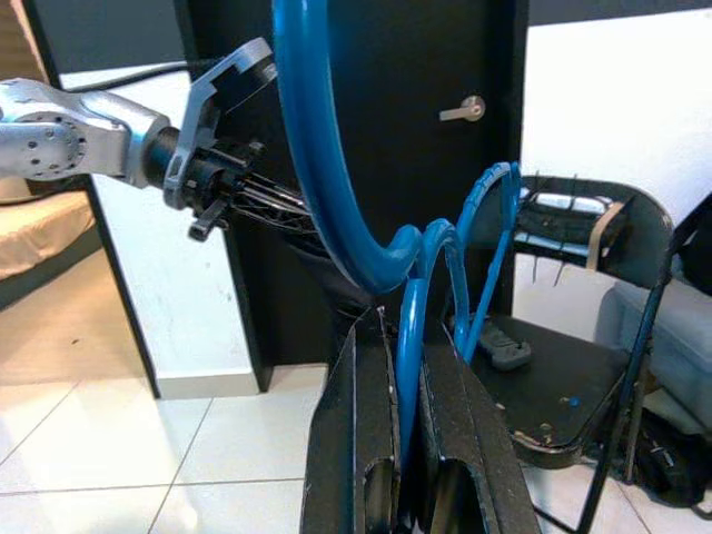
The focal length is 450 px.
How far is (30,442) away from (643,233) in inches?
60.71

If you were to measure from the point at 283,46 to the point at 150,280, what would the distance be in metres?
1.299

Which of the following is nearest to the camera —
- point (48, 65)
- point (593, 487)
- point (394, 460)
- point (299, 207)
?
point (394, 460)

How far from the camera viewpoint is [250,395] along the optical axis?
135.9 centimetres

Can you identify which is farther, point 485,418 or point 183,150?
point 183,150

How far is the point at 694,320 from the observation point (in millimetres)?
932

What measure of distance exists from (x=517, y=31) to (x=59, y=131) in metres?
1.070

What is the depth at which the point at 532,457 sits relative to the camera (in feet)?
2.315

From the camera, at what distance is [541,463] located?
0.701 m

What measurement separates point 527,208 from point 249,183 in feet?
2.476

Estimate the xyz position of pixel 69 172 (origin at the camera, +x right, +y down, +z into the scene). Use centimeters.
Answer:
(-18.7, -5.5, 30.1)

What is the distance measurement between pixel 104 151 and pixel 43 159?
1.37 inches

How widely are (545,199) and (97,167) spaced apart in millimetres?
818

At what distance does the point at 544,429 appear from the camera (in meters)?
0.727

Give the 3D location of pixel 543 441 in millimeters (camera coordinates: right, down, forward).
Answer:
(312, 297, 707)

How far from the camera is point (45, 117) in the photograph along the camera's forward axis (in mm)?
281

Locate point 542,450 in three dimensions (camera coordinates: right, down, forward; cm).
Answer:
(30.6, 30.6, 69.6)

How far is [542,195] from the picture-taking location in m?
0.905

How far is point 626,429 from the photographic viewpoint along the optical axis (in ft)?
2.799

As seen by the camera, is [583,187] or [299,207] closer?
[299,207]

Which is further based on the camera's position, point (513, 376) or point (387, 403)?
point (513, 376)

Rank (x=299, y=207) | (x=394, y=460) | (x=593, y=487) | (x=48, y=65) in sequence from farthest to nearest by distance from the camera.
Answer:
(x=48, y=65) > (x=593, y=487) > (x=299, y=207) > (x=394, y=460)

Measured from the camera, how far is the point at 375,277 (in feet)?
0.234
